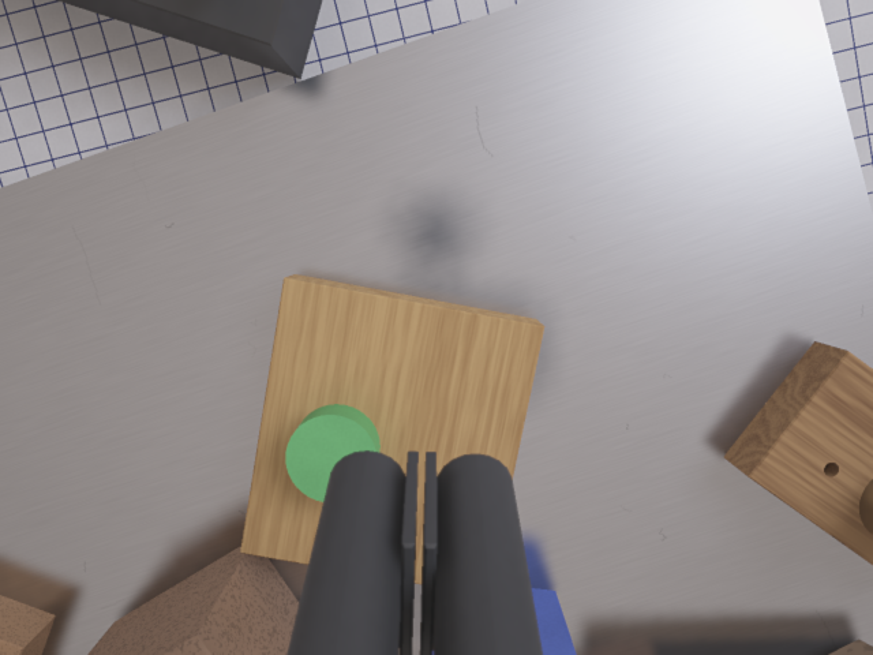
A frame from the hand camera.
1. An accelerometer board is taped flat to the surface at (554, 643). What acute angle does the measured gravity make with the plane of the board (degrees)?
roughly 0 deg
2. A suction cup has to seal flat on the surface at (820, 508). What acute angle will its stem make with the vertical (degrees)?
roughly 0 deg
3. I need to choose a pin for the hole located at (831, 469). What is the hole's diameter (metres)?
roughly 0.005m
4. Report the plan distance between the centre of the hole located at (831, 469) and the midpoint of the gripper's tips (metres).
roughly 0.128m
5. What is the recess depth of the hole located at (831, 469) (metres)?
roughly 0.006m
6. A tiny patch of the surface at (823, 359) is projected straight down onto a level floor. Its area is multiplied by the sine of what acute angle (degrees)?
roughly 0 deg
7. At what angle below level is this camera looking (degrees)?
roughly 82 deg
